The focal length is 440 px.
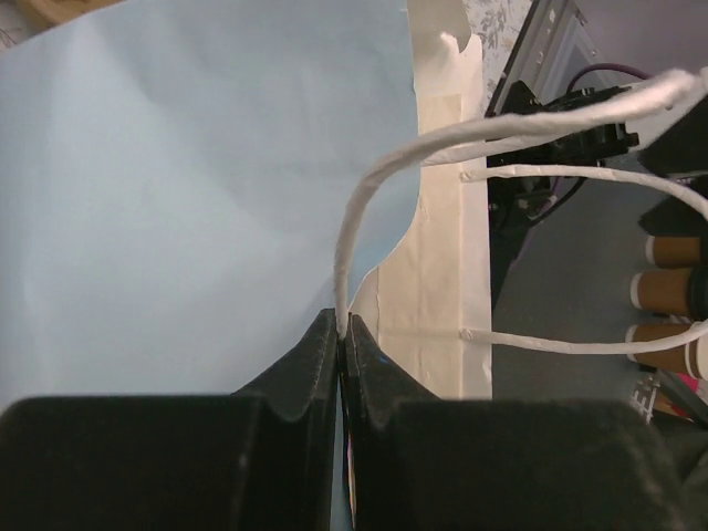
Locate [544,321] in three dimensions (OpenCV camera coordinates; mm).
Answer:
(279, 72, 603)

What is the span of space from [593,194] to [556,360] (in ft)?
0.88

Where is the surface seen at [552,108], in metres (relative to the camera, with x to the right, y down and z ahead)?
(0.228, -0.176, 0.472)

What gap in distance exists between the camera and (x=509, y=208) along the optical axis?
1.747 feet

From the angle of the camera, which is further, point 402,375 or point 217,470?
point 402,375

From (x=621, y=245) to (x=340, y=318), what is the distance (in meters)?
0.75

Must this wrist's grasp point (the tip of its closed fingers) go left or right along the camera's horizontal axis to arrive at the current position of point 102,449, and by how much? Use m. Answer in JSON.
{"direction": "left", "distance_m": 0.016}

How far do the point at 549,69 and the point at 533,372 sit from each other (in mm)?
432

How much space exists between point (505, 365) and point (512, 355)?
1.9 cm

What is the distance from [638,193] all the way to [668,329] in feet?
0.78

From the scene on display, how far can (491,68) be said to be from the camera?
55.3cm

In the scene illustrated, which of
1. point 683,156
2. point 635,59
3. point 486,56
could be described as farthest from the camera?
point 635,59

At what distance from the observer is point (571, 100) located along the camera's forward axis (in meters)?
0.44

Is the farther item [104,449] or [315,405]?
[315,405]

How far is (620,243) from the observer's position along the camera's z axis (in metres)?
0.71

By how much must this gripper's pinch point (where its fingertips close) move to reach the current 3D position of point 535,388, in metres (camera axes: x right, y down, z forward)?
(0.262, 0.145, 0.439)

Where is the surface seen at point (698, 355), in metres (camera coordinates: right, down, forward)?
(0.509, 0.124, 0.617)

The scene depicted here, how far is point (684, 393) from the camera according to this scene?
76.3cm

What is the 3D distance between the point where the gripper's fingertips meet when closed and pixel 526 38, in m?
0.61

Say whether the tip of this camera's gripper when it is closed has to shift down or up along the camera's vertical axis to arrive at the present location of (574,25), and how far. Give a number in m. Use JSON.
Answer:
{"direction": "up", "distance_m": 0.390}

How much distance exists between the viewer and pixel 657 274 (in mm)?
712

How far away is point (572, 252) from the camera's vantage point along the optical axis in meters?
0.64

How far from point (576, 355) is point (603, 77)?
0.45 metres

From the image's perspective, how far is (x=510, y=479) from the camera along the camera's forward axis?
0.096ft

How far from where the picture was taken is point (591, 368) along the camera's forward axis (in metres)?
0.66

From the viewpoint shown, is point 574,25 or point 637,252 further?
point 637,252

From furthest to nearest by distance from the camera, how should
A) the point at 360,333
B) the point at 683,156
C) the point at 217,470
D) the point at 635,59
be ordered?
1. the point at 635,59
2. the point at 683,156
3. the point at 360,333
4. the point at 217,470
